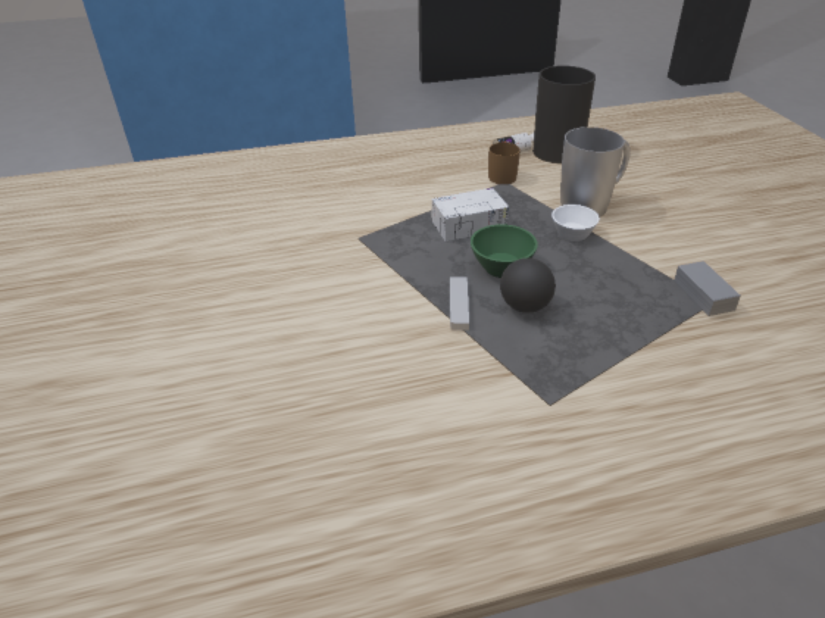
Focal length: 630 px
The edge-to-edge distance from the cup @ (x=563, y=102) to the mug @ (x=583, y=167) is 10.8 centimetres.
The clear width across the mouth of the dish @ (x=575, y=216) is 6.1 centimetres.
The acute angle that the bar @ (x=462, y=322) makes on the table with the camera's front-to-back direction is 3 degrees.
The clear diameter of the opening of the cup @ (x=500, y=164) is 4.9 centimetres.
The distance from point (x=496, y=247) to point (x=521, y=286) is 14.0 centimetres.
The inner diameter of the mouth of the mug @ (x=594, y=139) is 8.1 centimetres.
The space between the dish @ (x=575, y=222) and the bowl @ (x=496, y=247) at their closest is 6.5 centimetres.
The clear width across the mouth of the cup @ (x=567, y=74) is 8.6 centimetres.
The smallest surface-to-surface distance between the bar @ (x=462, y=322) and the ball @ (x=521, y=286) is 4.1 centimetres.
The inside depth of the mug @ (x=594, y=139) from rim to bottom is 10.9 centimetres.
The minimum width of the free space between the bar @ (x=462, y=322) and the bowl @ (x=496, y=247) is 2.6 centimetres.
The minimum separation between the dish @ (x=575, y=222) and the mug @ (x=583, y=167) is 0.8 centimetres.
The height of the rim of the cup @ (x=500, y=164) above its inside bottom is 4.6 centimetres.
